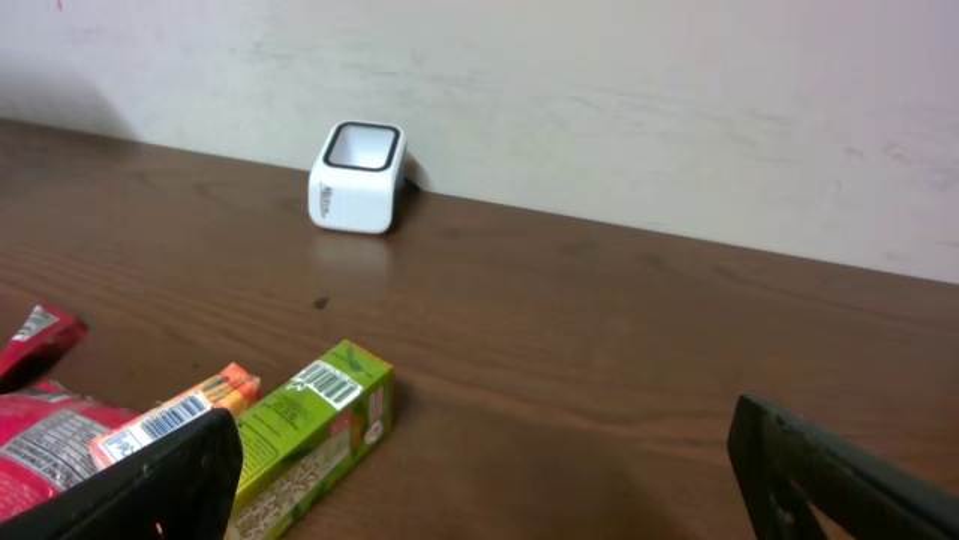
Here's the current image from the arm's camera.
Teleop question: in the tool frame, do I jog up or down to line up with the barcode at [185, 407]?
For pointing at the barcode at [185, 407], the required vertical shift in the gripper's own frame is down.
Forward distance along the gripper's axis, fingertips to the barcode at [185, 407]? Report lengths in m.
About 0.107 meters, forward only.
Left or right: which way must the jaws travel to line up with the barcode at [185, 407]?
Going by the photo, left.
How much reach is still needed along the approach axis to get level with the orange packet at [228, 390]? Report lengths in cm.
Approximately 12.2 centimeters.
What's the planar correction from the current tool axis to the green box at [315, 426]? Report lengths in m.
Move the gripper 0.075 meters left and 0.090 meters down.
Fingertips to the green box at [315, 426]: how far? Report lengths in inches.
Around 6.1 inches, I'd say.
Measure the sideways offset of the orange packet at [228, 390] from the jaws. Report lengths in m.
For the orange packet at [228, 390]: 0.124 meters left.
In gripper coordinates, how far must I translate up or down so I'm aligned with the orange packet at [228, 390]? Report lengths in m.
Move 0.085 meters down.
